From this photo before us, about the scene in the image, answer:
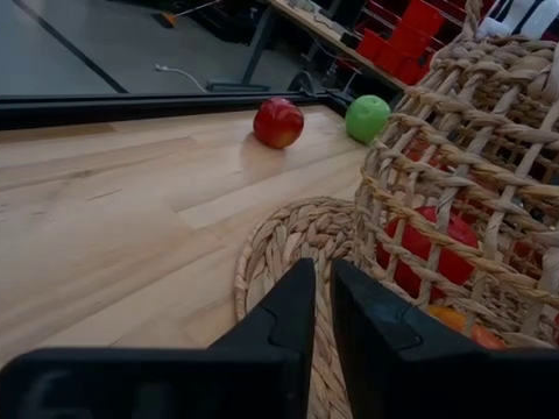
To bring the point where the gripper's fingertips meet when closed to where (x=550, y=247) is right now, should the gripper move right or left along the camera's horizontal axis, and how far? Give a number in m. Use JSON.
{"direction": "right", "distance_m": 0.097}

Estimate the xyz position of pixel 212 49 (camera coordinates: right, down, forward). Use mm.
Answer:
(-694, -1669, 3958)

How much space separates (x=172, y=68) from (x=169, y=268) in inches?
127.34

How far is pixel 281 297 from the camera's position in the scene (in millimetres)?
78

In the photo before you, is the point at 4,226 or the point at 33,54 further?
the point at 33,54

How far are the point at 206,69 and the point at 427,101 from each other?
355.3 centimetres

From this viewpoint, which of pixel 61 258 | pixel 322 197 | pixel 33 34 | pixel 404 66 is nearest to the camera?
pixel 61 258

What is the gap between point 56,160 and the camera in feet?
0.99

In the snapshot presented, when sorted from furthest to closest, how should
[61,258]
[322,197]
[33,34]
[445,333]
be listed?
[33,34] > [322,197] > [61,258] > [445,333]

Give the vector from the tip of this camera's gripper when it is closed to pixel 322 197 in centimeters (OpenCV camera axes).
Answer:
(3.5, -3.4, 32.6)

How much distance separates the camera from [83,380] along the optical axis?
3.4 centimetres

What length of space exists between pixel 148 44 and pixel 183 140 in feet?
10.98

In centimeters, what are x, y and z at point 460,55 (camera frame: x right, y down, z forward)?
(10.8, -9.2, 22.0)

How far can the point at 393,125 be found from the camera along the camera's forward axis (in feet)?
0.77

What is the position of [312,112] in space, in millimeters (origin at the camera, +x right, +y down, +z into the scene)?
(63, -182, 705)

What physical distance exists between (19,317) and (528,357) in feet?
0.76

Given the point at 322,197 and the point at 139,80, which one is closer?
the point at 322,197

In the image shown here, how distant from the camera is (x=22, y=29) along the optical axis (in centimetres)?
253.6

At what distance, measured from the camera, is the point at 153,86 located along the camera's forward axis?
2.72 meters

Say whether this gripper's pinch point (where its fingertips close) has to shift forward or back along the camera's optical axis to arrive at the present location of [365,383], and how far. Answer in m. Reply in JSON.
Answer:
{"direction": "back", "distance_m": 0.035}

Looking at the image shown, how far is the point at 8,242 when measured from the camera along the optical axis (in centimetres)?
22.9

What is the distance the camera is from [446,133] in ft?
0.66

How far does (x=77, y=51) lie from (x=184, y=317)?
2973mm

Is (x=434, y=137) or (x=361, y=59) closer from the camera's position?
(x=434, y=137)

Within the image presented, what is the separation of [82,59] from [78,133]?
2.68 meters

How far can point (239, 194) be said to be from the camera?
0.38 metres

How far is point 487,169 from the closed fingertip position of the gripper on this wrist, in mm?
110
